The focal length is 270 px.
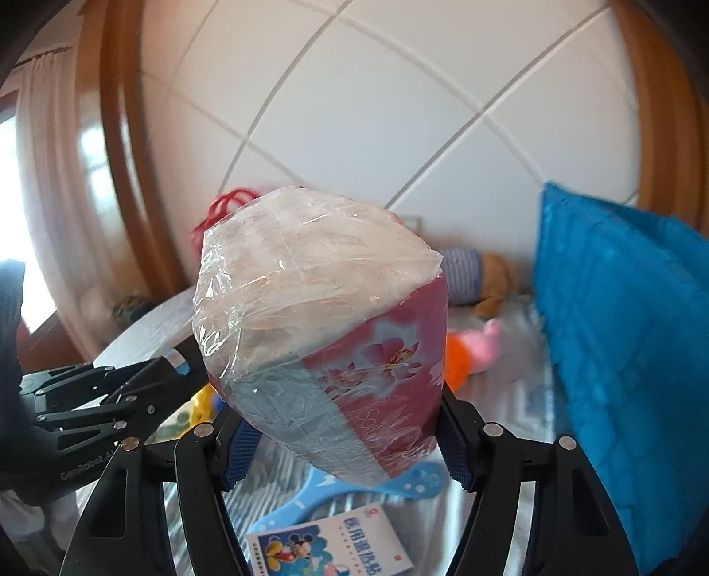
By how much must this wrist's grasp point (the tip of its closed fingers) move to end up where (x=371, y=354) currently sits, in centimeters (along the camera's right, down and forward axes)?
(0.4, -2.5, -6.7)

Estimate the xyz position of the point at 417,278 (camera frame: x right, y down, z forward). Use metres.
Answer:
(0.016, -0.006, 0.061)

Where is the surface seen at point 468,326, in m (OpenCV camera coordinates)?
(0.247, 0.049, 0.523)

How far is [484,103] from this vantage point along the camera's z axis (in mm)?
418

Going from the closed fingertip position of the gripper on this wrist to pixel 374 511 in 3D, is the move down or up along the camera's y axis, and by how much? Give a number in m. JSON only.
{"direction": "down", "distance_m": 0.204}

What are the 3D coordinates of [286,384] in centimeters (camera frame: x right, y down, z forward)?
(-1.5, 1.9, 6.1)

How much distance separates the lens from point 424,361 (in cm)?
7.0

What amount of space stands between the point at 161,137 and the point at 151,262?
465mm

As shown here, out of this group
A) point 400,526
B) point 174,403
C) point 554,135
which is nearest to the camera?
point 174,403

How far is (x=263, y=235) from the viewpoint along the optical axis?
8.4 cm

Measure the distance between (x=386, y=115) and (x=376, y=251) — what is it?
1.961 ft

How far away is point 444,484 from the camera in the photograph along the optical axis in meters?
0.272

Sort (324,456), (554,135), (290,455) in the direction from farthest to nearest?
1. (554,135)
2. (290,455)
3. (324,456)

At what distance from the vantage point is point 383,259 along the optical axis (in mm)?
66

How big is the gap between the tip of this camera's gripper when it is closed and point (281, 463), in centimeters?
29.5

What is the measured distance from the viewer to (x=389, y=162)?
56.4cm

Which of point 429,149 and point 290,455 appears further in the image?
point 429,149

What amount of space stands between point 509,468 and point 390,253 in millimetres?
67

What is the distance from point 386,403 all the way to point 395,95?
63.3 centimetres

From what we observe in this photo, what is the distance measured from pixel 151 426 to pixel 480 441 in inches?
6.18

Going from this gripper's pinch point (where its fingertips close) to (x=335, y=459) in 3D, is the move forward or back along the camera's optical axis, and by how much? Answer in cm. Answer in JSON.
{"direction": "back", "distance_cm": 4.0}

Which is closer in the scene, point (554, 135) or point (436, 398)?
point (436, 398)

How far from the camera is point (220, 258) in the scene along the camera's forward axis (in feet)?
0.270

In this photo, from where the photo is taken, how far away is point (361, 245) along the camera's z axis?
71mm

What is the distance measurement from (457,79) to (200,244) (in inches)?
29.47

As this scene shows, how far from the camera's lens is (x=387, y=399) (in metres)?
0.072

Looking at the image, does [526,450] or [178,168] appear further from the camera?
[178,168]
